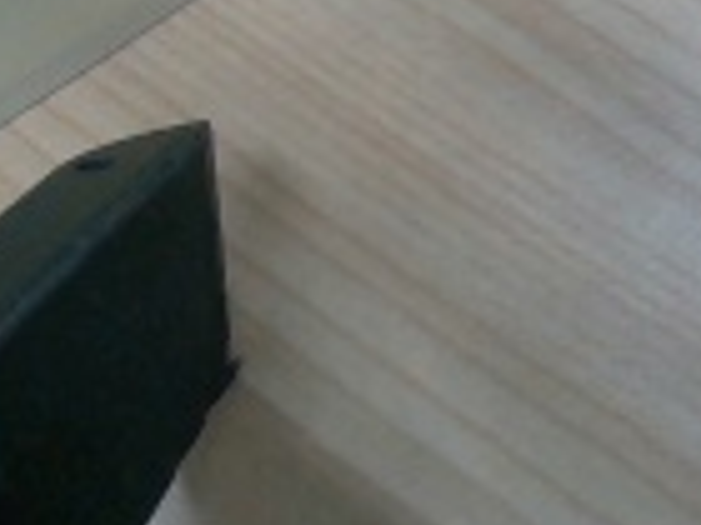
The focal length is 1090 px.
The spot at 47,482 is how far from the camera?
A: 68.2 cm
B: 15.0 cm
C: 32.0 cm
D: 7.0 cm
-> D
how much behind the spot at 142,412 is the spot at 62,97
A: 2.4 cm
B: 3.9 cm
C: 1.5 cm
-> B
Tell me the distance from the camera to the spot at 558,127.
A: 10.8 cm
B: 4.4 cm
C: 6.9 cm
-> A
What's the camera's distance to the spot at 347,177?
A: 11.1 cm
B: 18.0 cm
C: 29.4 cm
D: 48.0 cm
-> A
